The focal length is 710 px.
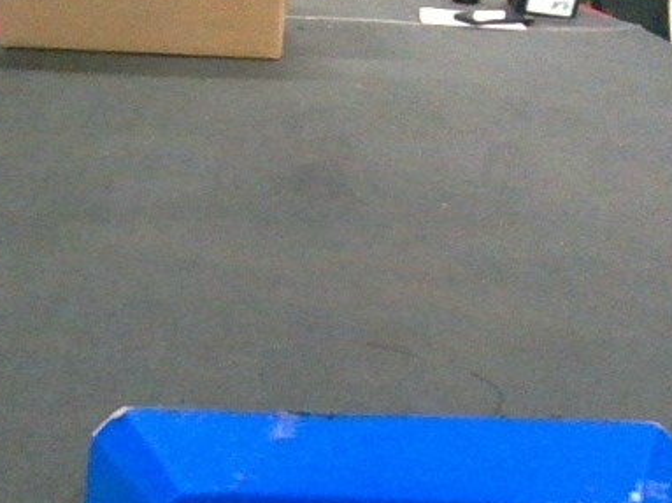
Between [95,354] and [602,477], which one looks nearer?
[602,477]

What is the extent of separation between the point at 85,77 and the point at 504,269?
0.71 m

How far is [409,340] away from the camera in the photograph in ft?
1.65

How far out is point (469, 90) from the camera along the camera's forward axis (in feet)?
3.60

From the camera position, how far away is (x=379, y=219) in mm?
678

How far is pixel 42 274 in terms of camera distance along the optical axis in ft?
1.79

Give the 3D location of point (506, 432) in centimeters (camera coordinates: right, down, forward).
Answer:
(1.8, 1.9, 7.5)

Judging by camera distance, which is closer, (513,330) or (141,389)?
(141,389)

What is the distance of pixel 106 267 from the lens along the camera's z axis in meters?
0.56

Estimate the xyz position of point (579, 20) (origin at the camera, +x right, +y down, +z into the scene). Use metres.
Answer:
(0.547, -0.523, 1.684)

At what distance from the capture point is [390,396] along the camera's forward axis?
0.45 m

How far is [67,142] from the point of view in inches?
31.35

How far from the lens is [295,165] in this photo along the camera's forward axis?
78.1cm

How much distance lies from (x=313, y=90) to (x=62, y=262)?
56.8 cm

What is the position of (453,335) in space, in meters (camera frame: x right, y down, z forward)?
(0.083, 0.061, 0.515)

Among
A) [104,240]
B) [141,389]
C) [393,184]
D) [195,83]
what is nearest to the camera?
[141,389]

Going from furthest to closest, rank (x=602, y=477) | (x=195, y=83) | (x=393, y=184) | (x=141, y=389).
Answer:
(x=195, y=83) → (x=393, y=184) → (x=141, y=389) → (x=602, y=477)

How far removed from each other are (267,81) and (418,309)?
0.62 m

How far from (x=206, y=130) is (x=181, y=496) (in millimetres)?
827

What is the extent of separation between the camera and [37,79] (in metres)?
1.00

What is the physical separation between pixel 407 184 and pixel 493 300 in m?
0.23

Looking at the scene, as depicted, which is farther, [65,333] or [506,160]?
[506,160]

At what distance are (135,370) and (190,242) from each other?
0.18 metres
